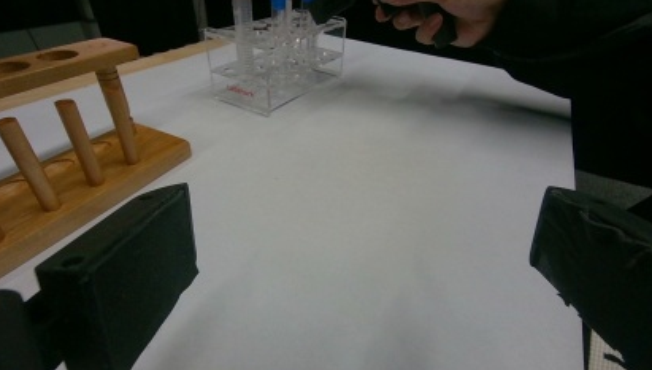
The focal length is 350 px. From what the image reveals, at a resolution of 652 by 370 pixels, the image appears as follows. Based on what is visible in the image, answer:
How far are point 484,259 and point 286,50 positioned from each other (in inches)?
10.62

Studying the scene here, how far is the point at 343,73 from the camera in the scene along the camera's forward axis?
479 millimetres

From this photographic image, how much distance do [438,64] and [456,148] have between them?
26.6 centimetres

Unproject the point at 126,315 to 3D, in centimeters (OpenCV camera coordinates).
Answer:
(-3.8, 2.5, 6.5)

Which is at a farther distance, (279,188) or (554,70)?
(554,70)

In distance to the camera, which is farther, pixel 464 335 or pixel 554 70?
pixel 554 70

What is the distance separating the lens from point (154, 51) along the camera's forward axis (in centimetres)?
232.4

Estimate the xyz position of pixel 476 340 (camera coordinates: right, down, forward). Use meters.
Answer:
(0.076, 0.078, 0.171)

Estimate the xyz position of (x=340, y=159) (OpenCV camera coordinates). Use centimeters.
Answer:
(1.2, -2.2, 29.9)

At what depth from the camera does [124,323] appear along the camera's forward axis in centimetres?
6.5

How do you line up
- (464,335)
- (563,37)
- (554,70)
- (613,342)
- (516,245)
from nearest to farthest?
(613,342) → (464,335) → (516,245) → (563,37) → (554,70)

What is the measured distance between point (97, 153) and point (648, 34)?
46.5cm

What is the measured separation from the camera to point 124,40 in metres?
2.135

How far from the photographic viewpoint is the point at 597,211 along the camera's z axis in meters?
0.071

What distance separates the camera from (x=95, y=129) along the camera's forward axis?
32.1cm

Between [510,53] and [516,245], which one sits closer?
[516,245]

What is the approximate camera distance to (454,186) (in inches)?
10.85

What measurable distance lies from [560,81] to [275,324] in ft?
1.200

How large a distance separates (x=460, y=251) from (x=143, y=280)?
0.195 meters

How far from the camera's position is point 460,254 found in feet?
0.713

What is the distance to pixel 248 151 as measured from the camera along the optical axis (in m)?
0.303

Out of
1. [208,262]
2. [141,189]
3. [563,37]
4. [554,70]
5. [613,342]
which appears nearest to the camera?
[613,342]

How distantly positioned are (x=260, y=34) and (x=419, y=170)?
210 millimetres
